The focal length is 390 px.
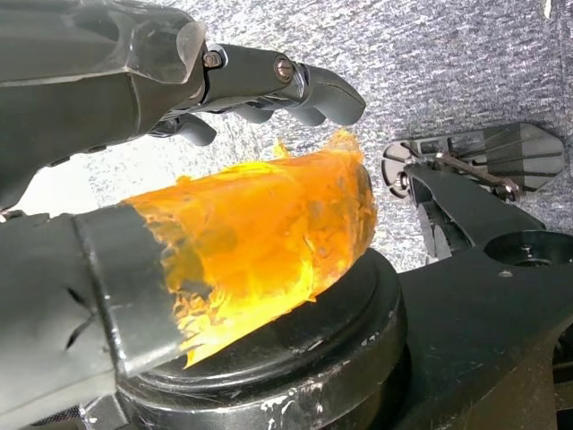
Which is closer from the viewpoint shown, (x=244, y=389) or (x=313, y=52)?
(x=244, y=389)

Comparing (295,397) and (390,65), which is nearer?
(295,397)

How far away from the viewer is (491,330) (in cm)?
16.3

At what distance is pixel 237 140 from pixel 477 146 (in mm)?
438

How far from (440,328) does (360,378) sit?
2.80 inches

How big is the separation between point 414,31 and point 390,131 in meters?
0.14

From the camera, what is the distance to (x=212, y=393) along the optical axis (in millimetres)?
106

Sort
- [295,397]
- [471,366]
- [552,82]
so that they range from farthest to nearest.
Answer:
[552,82]
[471,366]
[295,397]

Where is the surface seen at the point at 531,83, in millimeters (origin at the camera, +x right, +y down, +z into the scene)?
(304, -164, 498)

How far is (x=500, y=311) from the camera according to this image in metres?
0.17

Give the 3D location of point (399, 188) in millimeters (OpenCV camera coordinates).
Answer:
(177, -42, 622)

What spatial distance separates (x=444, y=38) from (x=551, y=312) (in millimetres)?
469

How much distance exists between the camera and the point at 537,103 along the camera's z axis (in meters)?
0.50

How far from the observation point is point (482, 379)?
5.59 inches

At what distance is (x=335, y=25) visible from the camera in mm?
607

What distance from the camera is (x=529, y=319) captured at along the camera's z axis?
167mm

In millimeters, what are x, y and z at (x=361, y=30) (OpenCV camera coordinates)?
(112, -279, 589)

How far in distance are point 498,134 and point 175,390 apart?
1.774 ft

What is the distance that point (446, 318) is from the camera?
17.5 cm

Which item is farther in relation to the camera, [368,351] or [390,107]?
[390,107]

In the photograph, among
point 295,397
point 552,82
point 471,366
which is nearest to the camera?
point 295,397

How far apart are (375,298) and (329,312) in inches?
0.73

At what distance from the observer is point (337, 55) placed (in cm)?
62.2
